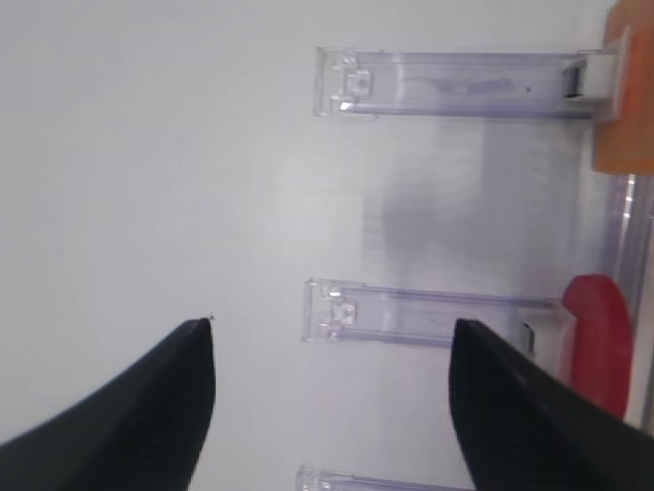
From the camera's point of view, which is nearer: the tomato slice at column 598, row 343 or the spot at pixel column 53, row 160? tomato slice at column 598, row 343
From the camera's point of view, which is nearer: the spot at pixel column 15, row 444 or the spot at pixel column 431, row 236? spot at pixel column 15, row 444
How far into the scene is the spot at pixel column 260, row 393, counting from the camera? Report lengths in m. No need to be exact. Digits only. 0.33
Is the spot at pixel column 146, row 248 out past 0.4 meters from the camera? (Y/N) N.
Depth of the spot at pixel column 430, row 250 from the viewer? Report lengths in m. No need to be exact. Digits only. 0.30
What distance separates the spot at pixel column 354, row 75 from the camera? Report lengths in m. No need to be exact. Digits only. 0.29
